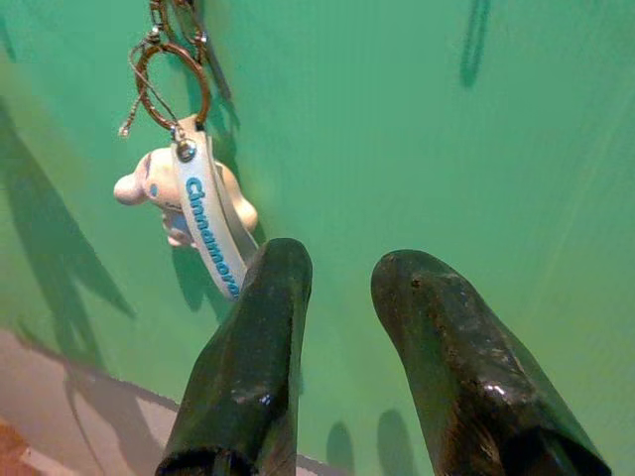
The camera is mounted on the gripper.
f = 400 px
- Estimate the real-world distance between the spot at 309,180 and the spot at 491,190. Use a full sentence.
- In the real scene, the spot at 309,180 and the spot at 491,190 are separated by 0.061 meters, point to point.
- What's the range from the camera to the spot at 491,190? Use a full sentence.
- Along the camera's viewing axis, the spot at 491,190 is 0.119 meters out.
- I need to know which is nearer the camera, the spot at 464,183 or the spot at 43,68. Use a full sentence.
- Of the spot at 43,68 and the spot at 464,183, the one nearer the lens is the spot at 464,183.
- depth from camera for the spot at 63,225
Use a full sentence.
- The camera is separated from the spot at 63,225 by 0.218 meters.
